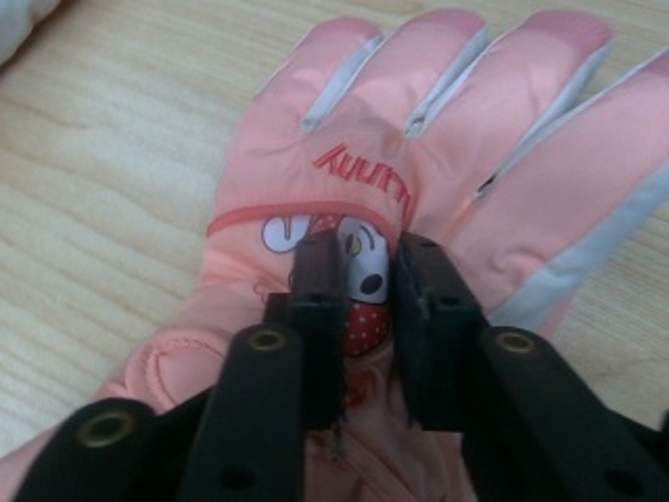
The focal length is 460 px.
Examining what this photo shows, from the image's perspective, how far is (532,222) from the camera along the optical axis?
10.2cm

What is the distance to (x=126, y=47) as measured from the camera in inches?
6.21

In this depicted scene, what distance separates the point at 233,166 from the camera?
0.409 feet

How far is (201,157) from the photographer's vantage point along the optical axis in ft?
0.48

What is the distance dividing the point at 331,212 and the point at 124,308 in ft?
0.23

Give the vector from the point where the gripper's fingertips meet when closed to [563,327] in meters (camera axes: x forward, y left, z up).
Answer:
(0.024, -0.063, -0.016)

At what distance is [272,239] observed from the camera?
4.26 inches

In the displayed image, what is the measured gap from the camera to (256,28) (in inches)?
6.46

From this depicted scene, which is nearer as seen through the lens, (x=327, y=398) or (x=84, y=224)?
(x=327, y=398)

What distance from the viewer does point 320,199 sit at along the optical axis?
10.8cm

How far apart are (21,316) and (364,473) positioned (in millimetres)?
107

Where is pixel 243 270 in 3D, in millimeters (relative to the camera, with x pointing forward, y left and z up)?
(110, 22, -5)

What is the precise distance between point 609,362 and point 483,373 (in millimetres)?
89

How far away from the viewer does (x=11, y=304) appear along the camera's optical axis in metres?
0.13

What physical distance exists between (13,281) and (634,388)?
18.4cm

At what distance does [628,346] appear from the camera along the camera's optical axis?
0.14 meters

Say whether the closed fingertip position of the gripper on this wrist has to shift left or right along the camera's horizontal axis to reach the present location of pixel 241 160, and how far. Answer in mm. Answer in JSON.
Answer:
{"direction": "left", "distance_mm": 31}

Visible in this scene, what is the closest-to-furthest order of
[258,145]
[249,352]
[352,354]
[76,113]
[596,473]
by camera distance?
[596,473], [249,352], [352,354], [258,145], [76,113]

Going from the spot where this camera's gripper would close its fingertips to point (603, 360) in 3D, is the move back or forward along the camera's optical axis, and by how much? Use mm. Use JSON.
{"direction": "forward", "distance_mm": 22}

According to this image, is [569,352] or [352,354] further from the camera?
[569,352]

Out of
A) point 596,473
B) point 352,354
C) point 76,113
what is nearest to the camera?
point 596,473

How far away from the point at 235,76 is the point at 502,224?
10.5 cm

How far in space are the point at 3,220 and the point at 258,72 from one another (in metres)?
0.10

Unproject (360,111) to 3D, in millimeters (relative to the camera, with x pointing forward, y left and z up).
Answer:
(124, -7, 38)

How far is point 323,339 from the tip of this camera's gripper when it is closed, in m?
0.04

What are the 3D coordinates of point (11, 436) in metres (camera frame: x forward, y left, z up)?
(0.117, 0.086, -0.049)

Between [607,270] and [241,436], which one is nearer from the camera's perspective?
[241,436]
